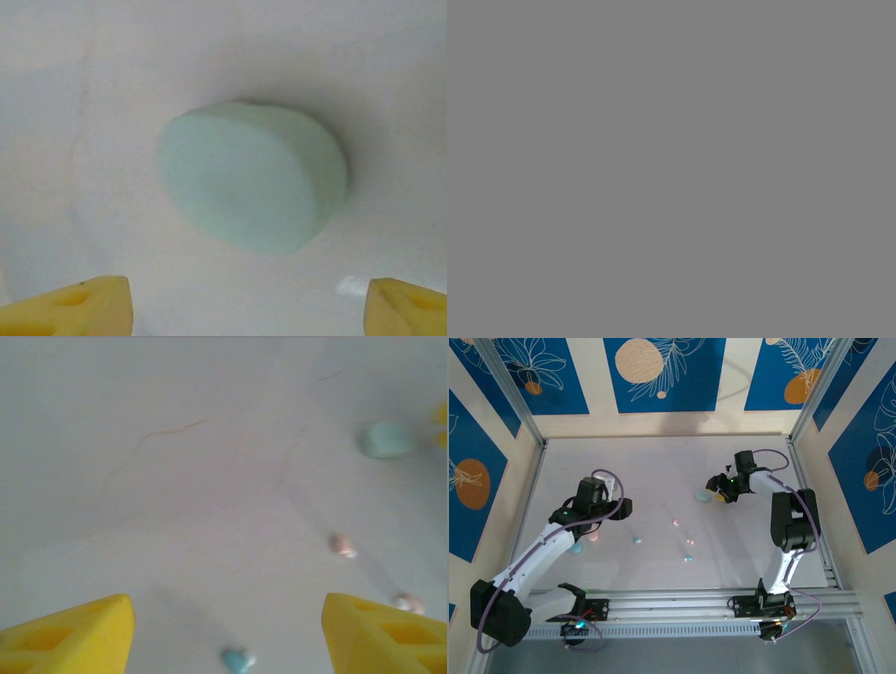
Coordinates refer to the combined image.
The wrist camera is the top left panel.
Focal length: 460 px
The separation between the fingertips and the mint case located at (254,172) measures 1.5 inches.
